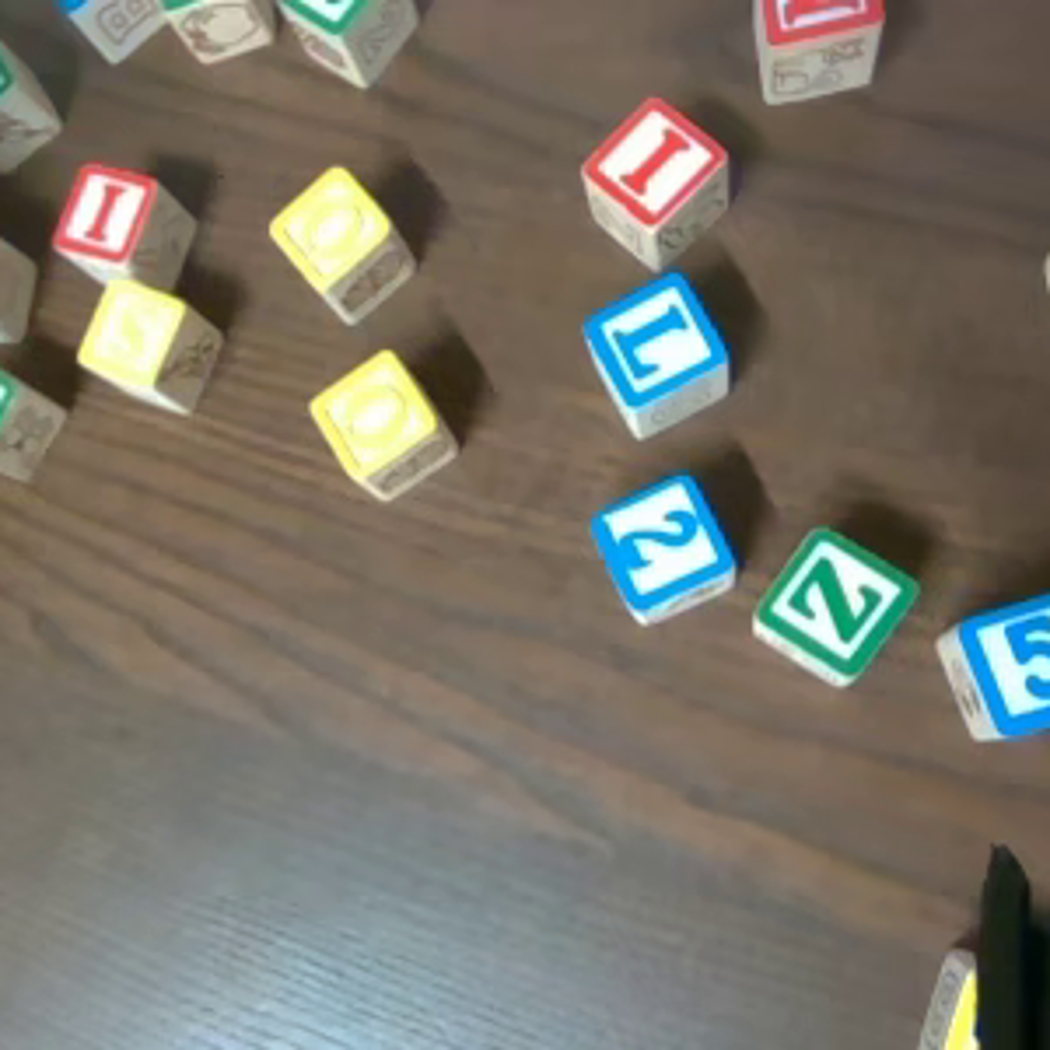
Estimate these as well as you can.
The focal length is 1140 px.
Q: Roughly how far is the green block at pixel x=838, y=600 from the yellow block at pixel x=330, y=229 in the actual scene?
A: 181mm.
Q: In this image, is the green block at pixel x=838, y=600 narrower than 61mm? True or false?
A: True.
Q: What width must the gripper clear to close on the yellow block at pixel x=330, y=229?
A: 30mm.
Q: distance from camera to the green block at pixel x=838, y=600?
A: 286mm.
